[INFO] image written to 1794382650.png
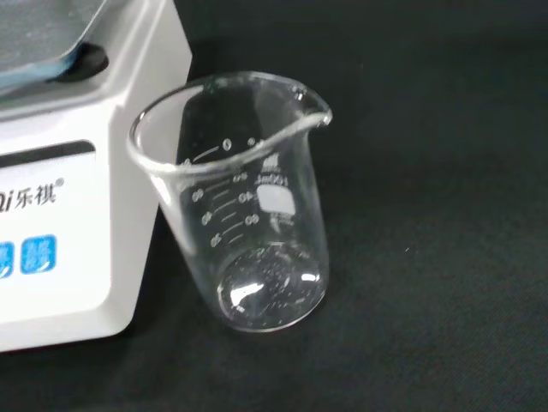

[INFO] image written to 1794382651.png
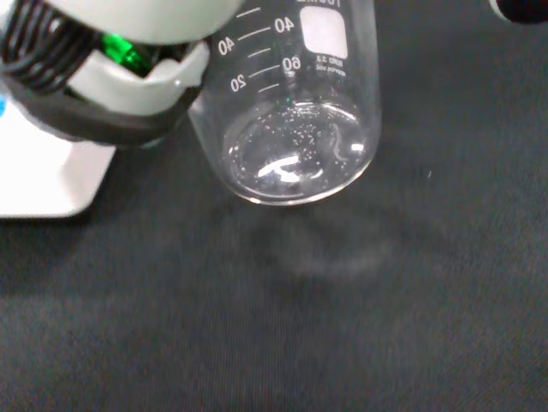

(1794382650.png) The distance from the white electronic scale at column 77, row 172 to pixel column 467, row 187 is 6.3 inches.
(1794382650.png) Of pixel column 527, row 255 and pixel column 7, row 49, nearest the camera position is pixel column 527, row 255.
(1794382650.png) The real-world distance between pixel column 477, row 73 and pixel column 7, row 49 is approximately 9.6 inches.
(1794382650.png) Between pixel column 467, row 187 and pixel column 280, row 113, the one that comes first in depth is pixel column 280, row 113.
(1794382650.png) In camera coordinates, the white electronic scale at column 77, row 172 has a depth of 7.8 inches.
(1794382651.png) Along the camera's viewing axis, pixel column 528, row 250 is 5.9 inches out.
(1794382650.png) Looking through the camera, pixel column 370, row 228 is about 8.6 inches away.
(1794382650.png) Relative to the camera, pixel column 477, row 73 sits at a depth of 11.7 inches.
